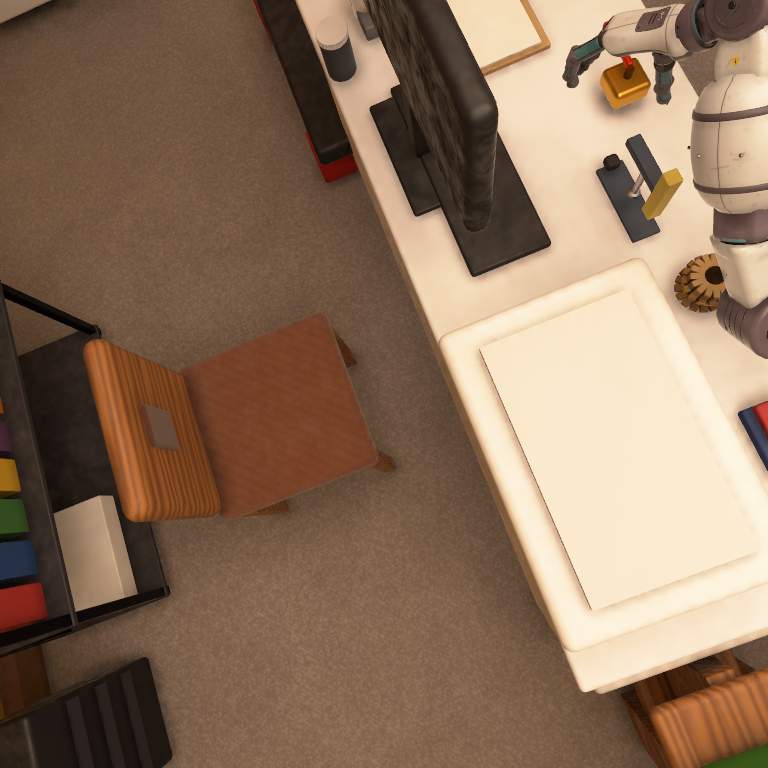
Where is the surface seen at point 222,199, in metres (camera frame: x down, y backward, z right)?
(-0.692, -2.197, -0.605)

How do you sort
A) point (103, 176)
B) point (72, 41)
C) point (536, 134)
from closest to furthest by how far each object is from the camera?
point (536, 134) < point (103, 176) < point (72, 41)

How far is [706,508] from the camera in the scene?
0.882 m

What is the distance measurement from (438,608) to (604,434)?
3.589 feet

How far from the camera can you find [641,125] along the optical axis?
1261 millimetres

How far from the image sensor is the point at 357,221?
82.73 inches

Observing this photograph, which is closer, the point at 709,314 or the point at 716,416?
the point at 716,416

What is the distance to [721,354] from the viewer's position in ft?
3.763

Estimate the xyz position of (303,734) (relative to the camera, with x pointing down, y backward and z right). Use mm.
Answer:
(1074, -1795, -247)

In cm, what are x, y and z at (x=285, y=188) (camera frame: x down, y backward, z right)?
(-72.3, -216.8, -36.4)

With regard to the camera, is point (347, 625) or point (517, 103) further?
point (347, 625)

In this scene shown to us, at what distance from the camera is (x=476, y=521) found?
6.052 feet

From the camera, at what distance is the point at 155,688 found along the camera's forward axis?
73.70 inches

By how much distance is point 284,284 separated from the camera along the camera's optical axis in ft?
6.870

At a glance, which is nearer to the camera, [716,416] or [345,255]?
[716,416]

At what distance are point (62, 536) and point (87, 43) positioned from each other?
1.988m

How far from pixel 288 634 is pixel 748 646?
135.7 centimetres

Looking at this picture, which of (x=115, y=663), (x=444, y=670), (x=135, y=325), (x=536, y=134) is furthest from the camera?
(x=135, y=325)

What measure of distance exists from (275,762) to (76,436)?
1253 millimetres

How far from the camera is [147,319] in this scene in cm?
214.4

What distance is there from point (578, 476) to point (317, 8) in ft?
4.181

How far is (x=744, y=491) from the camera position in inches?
35.15

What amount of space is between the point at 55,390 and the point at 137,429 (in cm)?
111.4
